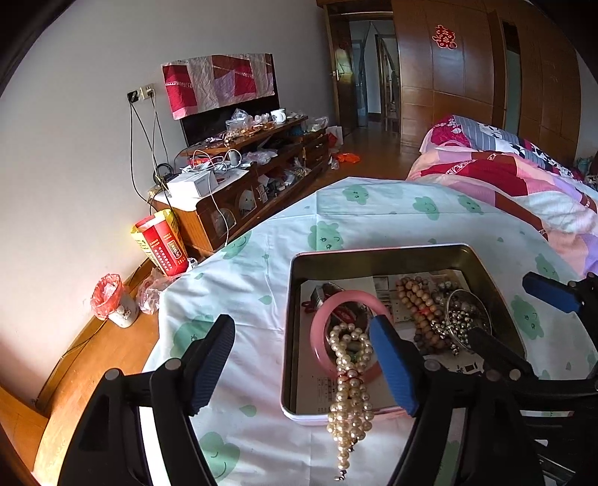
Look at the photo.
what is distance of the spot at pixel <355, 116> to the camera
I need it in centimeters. Roughly 315.8cm from the viewpoint.
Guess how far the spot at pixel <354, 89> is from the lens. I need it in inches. Approximately 112.6in.
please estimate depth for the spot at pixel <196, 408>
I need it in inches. Estimated at 2.4in.
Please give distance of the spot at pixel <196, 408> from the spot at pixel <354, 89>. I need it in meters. About 3.992m, straight-line.
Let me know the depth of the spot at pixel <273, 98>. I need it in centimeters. It's 146.2cm away.
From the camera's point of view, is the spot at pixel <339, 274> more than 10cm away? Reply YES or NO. YES
